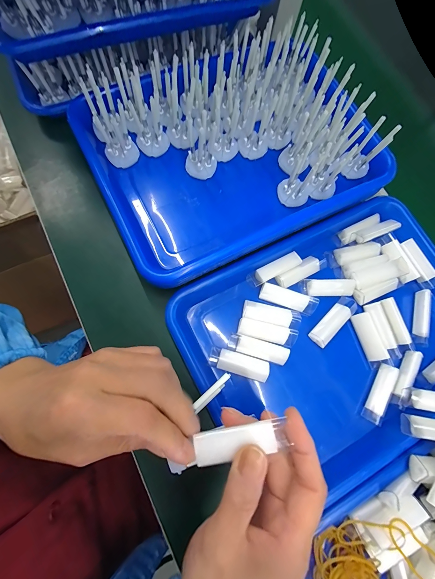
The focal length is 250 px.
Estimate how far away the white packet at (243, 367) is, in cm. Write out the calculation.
Edges: (210, 355), (269, 374)
True span ≈ 6.7 cm
Span in the image = sqrt((269 - 210)^2 + (374 - 355)^2) = 62 px
Depth = focal length * true span / span in the image = 250 * 6.7 / 62 = 27.0 cm
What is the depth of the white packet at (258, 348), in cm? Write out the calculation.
Edges: (228, 340), (288, 359)
True span ≈ 6.9 cm
Span in the image = sqrt((288 - 228)^2 + (359 - 340)^2) = 63 px
Depth = focal length * true span / span in the image = 250 * 6.9 / 63 = 27.4 cm
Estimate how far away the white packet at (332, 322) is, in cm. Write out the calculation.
Edges: (353, 299), (314, 343)
True span ≈ 6.9 cm
Span in the image = sqrt((353 - 314)^2 + (343 - 299)^2) = 59 px
Depth = focal length * true span / span in the image = 250 * 6.9 / 59 = 29.2 cm
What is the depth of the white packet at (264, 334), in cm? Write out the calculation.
Edges: (238, 324), (295, 339)
True span ≈ 6.7 cm
Span in the image = sqrt((295 - 238)^2 + (339 - 324)^2) = 59 px
Depth = focal length * true span / span in the image = 250 * 6.7 / 59 = 28.4 cm
